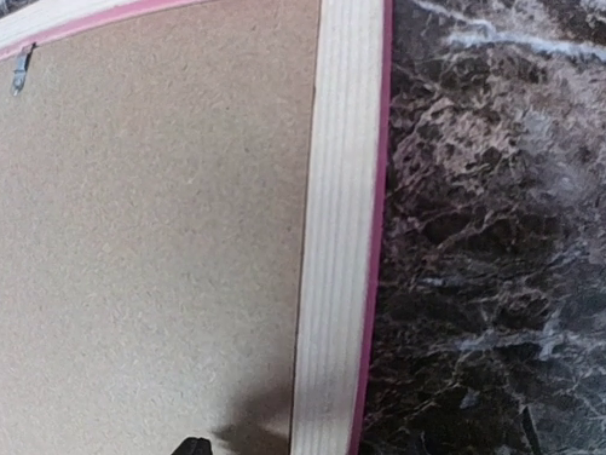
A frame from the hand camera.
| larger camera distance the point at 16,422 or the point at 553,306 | The point at 16,422. |
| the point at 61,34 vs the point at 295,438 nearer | The point at 295,438. |
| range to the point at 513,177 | 0.092 m. |
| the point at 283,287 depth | 0.104 m. |
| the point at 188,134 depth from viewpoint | 0.111 m. |
